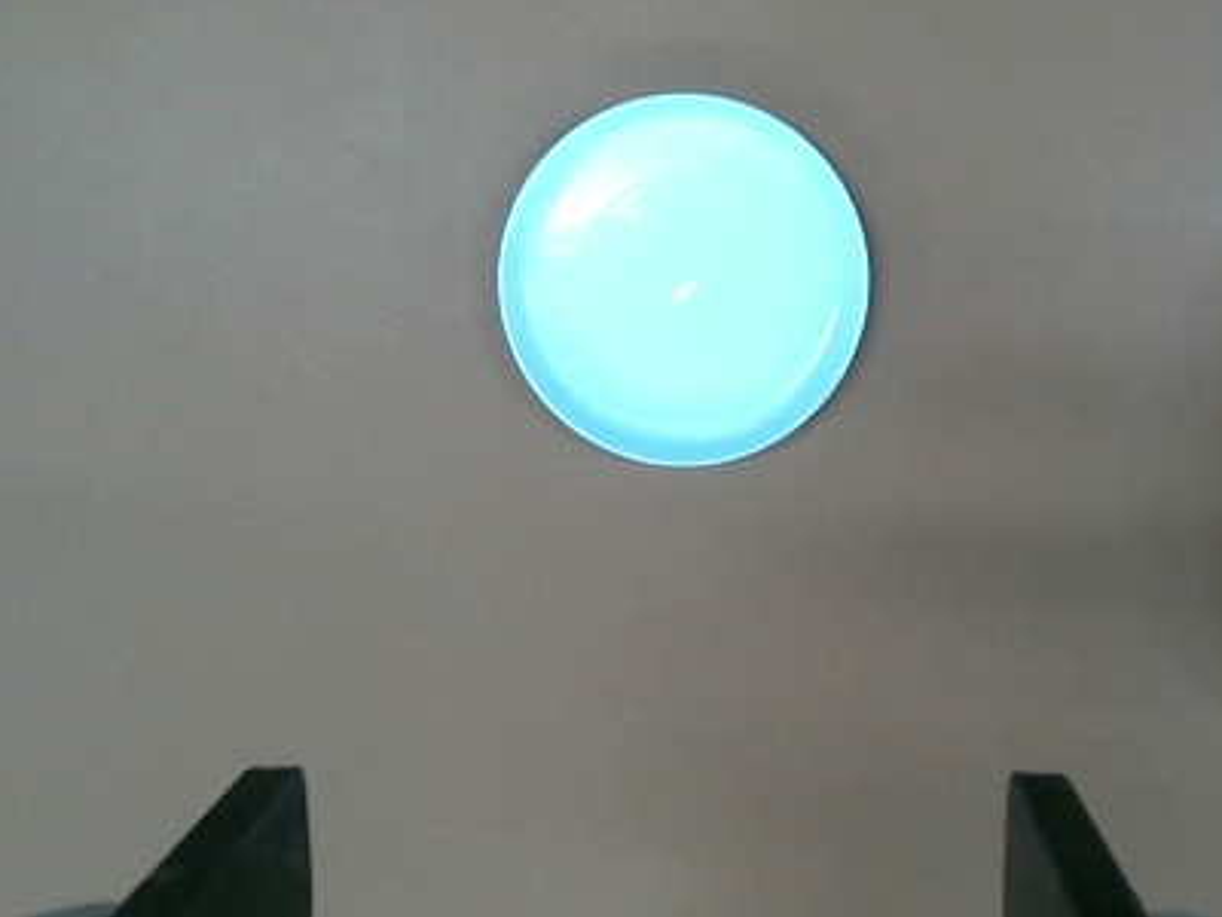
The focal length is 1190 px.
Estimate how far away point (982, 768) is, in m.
0.639
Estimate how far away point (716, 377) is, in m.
0.612
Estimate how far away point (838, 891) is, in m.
0.647
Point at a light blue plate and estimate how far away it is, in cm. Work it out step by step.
Pixel: (682, 270)
Endpoints: (553, 410), (815, 148)
Apparent size = √((815 - 553)² + (410 - 148)²) = 371 px
Real size ≈ 18.6 cm
Depth = focal length × real size / apparent size = 1190 × 18.6 / 371 = 59.7 cm
